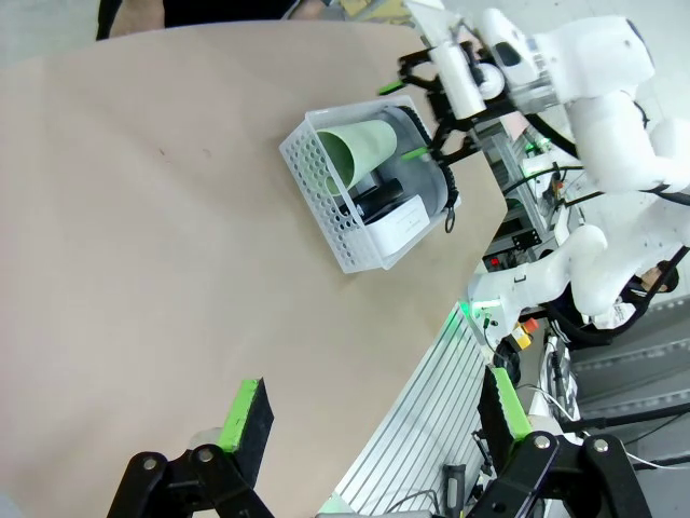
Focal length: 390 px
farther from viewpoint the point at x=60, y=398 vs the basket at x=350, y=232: The basket at x=350, y=232.
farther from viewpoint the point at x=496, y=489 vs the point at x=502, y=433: The point at x=502, y=433.
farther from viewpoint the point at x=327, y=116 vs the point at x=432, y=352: The point at x=432, y=352.
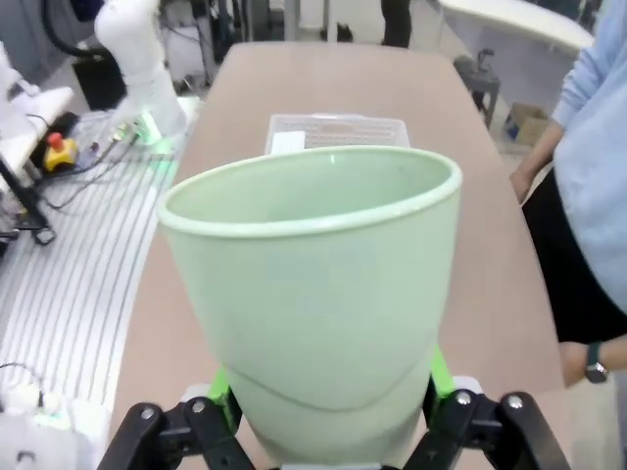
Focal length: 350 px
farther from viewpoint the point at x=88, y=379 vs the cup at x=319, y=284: The point at x=88, y=379.
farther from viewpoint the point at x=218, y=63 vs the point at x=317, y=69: The point at x=218, y=63.
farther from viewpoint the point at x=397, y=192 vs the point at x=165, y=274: The point at x=165, y=274.
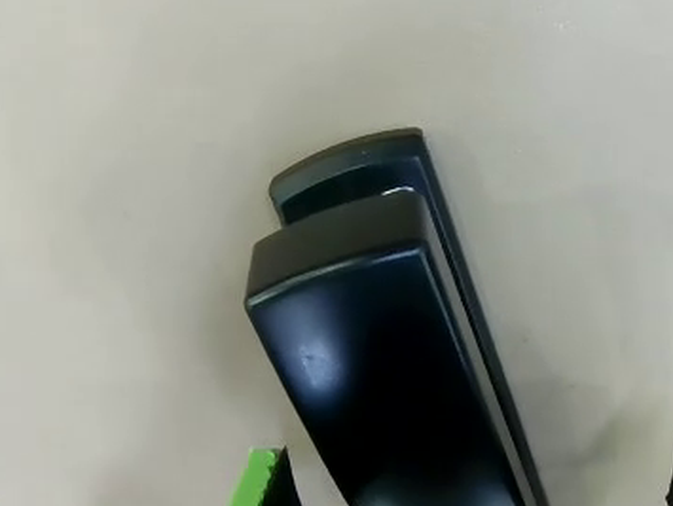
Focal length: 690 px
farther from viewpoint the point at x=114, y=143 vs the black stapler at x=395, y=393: The point at x=114, y=143.
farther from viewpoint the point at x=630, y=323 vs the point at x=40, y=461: The point at x=40, y=461.
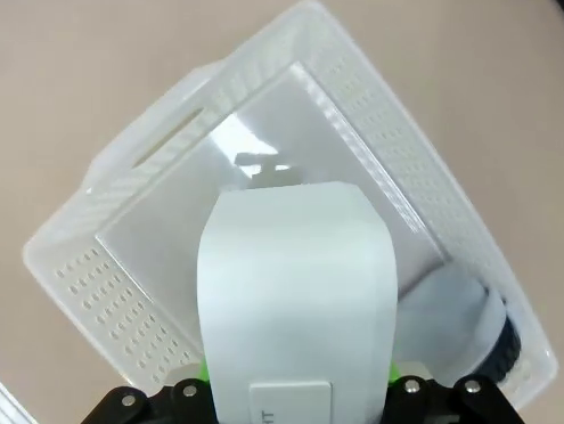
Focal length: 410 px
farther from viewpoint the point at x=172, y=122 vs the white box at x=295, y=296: The point at x=172, y=122.
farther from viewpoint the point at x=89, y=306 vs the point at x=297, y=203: The point at x=89, y=306.
